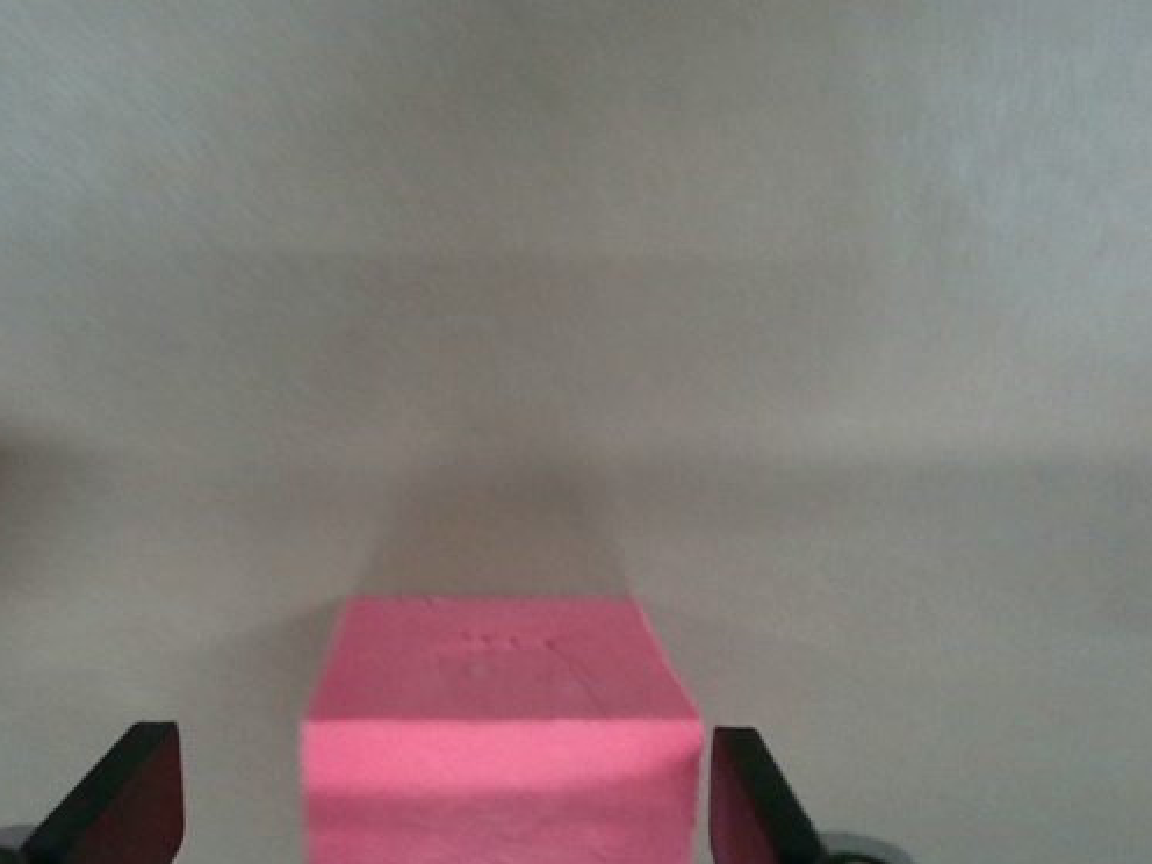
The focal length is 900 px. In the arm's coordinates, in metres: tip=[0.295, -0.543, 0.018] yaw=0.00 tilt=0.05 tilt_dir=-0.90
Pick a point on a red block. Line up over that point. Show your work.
Red block: pixel (500, 788)
Going straight down, the gripper lands at: (445, 777)
Error right in the picture ≈ 0.010 m
Error up in the picture ≈ 0.013 m
Picture right, in the arm's axes = (cos(yaw), sin(yaw)) = (cos(0.00), sin(0.00)) = (1.000, 0.000)
Picture up, in the arm's axes = (-sin(yaw), cos(yaw)) = (0.000, 1.000)
Move = error right × picture right + error up × picture up = 0.010 × (1.000, 0.000) + 0.013 × (0.000, 1.000) = (0.010, 0.013) m
New position = tip + move = (0.295, -0.543) + (0.010, 0.013) = (0.305, -0.530) m
Length of the move = √(0.010² + 0.013²) = 0.016 m
Lined up to begin with (within 0.02 m)? 0.016 < 0.02, so yes
